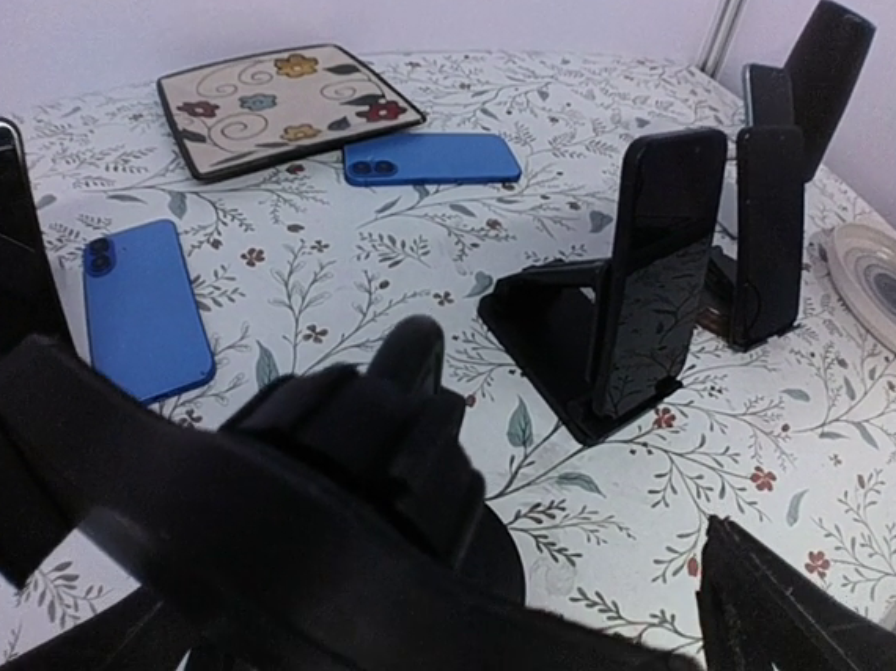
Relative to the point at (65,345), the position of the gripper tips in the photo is lower.
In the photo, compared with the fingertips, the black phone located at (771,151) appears higher.
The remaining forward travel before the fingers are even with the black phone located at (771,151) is 0.250 meters.
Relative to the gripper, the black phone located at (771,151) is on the right.
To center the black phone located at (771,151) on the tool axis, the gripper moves 0.188 meters to the right and 0.035 meters up.
